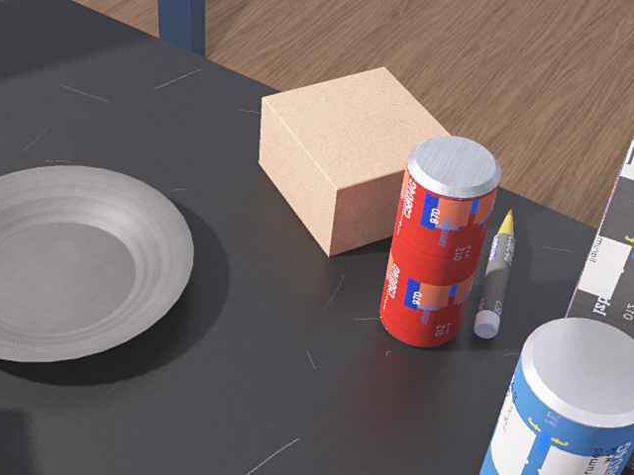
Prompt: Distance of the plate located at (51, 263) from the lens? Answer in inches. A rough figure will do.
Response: 26 inches

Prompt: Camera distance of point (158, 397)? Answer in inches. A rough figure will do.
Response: 23 inches

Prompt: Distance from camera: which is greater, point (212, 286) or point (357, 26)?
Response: point (357, 26)

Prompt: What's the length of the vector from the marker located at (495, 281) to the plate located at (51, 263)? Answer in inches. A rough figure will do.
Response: 11 inches

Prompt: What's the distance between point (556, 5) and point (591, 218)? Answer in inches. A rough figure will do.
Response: 34 inches

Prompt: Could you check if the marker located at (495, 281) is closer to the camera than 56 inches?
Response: yes

